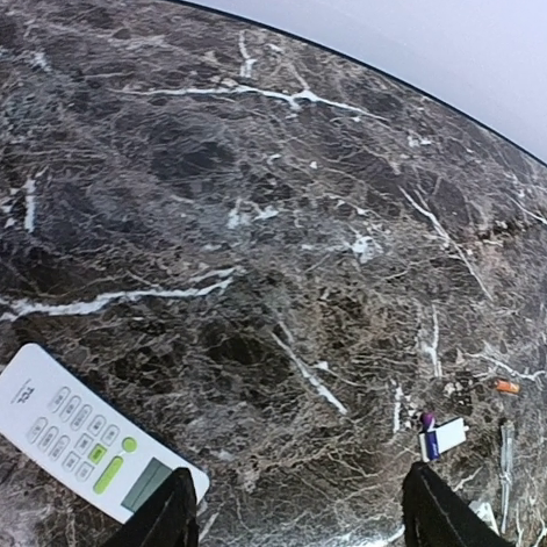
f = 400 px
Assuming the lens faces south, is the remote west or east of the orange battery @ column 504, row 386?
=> east
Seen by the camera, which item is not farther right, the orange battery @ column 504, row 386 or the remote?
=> the remote
